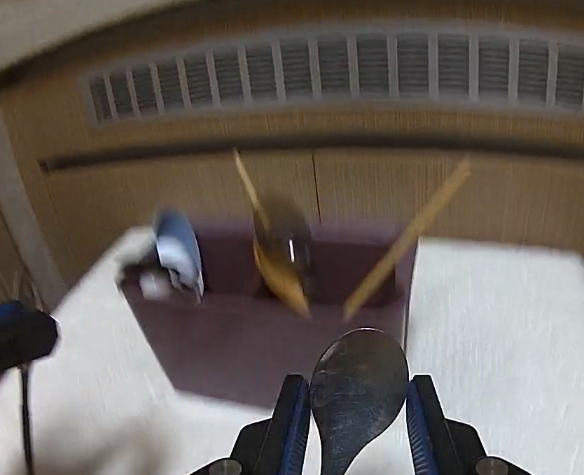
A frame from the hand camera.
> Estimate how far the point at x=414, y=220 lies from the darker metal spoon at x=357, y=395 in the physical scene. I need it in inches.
About 13.9 inches.
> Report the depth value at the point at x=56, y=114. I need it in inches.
About 20.8 inches.
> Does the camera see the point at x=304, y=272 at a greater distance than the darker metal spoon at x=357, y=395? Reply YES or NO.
YES.
